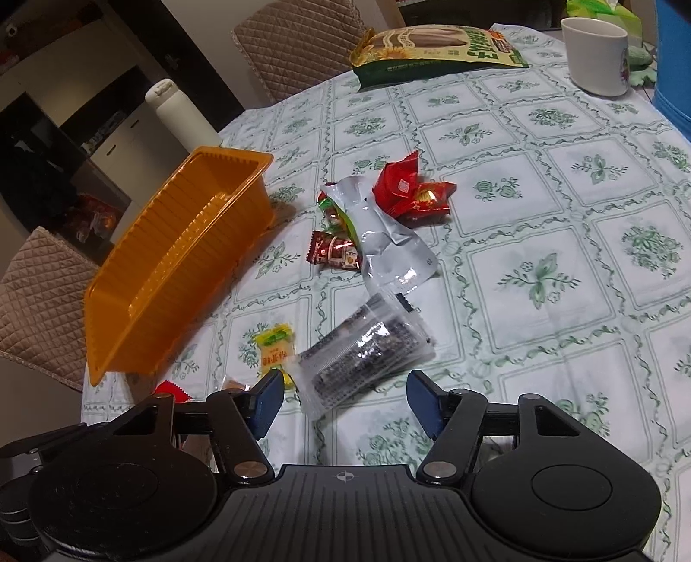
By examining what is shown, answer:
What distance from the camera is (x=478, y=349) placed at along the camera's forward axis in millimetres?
174

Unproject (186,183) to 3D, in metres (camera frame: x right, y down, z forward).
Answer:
(-0.217, -0.158, 0.386)

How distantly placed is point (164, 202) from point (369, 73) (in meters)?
0.337

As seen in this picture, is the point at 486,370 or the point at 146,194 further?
the point at 146,194

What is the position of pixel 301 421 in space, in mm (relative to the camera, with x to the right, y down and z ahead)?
(-28, 80, 198)

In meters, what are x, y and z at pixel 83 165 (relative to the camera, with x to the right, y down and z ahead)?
(-1.803, -0.918, 1.539)

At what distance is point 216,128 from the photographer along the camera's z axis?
9.172 ft

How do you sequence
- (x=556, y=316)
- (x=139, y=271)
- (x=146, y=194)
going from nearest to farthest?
1. (x=556, y=316)
2. (x=139, y=271)
3. (x=146, y=194)

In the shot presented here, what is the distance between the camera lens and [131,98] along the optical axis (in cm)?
194.0

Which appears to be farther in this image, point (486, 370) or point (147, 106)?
point (147, 106)

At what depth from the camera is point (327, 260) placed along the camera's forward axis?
24.6 centimetres

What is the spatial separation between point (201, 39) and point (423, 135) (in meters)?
1.304

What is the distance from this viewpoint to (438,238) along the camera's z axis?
224mm

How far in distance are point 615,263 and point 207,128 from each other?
641 millimetres

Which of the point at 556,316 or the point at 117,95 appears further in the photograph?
the point at 117,95

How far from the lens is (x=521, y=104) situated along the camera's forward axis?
262 millimetres

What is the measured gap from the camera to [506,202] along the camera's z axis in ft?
0.702

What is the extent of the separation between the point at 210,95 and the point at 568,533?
340.5cm

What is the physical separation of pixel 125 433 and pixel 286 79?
121.3 cm

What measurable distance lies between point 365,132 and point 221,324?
0.867 feet

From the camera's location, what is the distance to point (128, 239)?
36.1cm

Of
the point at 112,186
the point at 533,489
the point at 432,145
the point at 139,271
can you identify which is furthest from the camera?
the point at 112,186

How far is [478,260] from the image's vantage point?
20.1 centimetres
